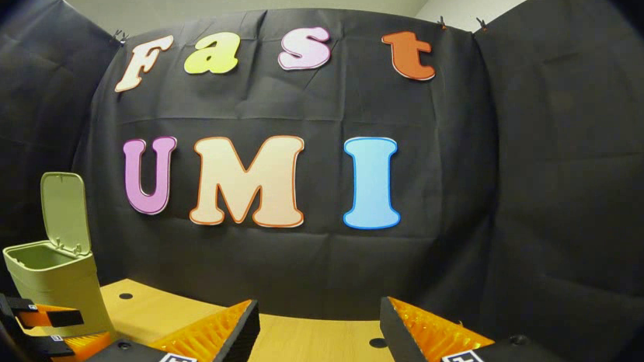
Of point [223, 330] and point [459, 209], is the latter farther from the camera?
Yes
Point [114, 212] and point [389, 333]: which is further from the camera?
Point [114, 212]
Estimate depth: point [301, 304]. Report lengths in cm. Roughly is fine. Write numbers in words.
Sixty-nine centimetres
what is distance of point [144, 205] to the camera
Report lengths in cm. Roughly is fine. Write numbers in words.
Seventy-two centimetres
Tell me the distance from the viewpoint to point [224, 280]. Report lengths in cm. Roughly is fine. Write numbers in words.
Seventy centimetres
